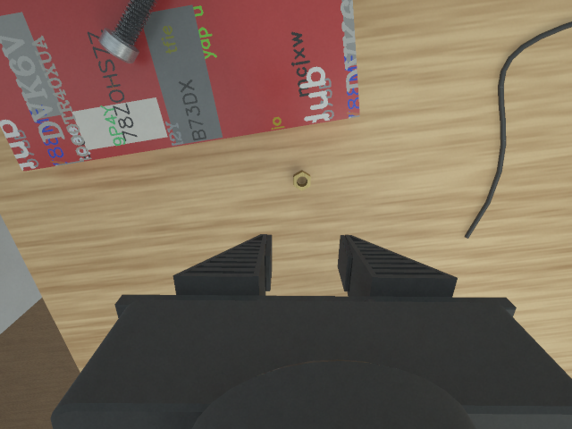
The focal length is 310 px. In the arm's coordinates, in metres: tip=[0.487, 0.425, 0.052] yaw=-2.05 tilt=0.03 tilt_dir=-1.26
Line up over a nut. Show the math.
Nut: at (305, 184)
Going straight down, the gripper lands at: (295, 188)
Offset right in the picture ≈ 0.008 m
Offset up in the picture ≈ 0.005 m
Picture right, in the arm's axes = (cos(yaw), sin(yaw)) = (cos(-2.05), sin(-2.05)) = (-0.461, -0.887)
Picture up, in the arm's axes = (-sin(yaw), cos(yaw)) = (0.887, -0.461)
Move = offset right × picture right + offset up × picture up = 0.008 × (-0.461, -0.887) + 0.005 × (0.887, -0.461) = (0.001, -0.009) m
Goal = tip + move = (0.487, 0.425) + (0.001, -0.009) = (0.488, 0.416) m
Distance to move = √(0.001² + (-0.009)²) = 0.009 m
Already lined up (within 0.02 m)? 0.009 < 0.02, so yes
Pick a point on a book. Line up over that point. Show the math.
Book: at (172, 74)
Going straight down, the gripper lands at: (295, 188)
Offset right in the picture ≈ -0.076 m
Offset up in the picture ≈ 0.080 m
Picture right, in the arm's axes = (cos(yaw), sin(yaw)) = (cos(-2.05), sin(-2.05)) = (-0.461, -0.887)
Picture up, in the arm's axes = (-sin(yaw), cos(yaw)) = (0.887, -0.461)
Move = offset right × picture right + offset up × picture up = -0.076 × (-0.461, -0.887) + 0.080 × (0.887, -0.461) = (0.106, 0.031) m
Goal = tip + move = (0.487, 0.425) + (0.106, 0.031) = (0.593, 0.456) m
Distance to move = √(0.106² + 0.031²) = 0.110 m
Already lined up (within 0.02 m)? 0.110 ≥ 0.02, so no
